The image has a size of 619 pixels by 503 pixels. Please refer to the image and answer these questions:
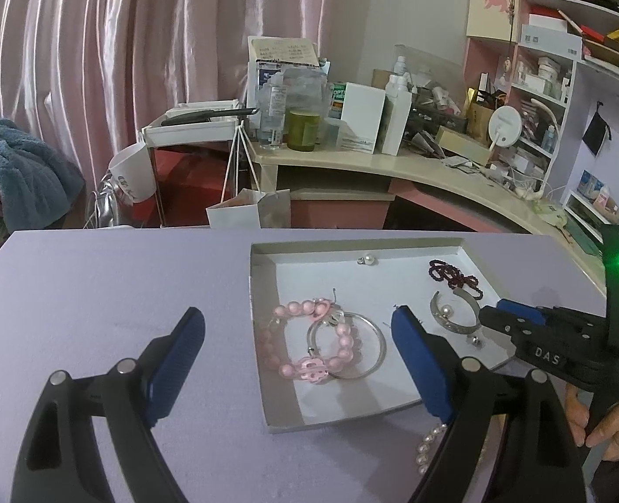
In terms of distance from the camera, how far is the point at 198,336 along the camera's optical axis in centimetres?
10.0

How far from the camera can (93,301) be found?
0.216 metres

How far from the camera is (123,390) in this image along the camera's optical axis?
0.178 ft

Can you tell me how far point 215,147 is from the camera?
68.9cm

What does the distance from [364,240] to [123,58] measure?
90.2 cm

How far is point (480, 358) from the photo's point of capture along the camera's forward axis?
22.3 centimetres

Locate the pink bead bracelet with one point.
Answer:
[300, 345]

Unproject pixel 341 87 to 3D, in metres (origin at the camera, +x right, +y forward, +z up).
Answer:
(0.089, 0.627, 0.441)

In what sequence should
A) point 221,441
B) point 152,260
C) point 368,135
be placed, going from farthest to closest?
point 368,135
point 152,260
point 221,441

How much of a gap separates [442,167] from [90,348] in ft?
3.035

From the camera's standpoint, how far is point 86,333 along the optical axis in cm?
18.6

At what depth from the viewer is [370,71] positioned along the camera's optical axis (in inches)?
33.71

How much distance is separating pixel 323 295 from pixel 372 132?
573 mm

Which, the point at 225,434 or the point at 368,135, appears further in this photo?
the point at 368,135

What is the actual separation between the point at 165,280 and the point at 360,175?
2.126ft

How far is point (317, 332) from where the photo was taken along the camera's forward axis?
9.39 inches

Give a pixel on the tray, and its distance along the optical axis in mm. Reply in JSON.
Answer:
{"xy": [263, 306], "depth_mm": 249}

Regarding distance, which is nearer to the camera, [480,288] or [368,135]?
[480,288]

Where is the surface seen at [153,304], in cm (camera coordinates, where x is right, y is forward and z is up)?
(-15.5, 23.3, -5.4)
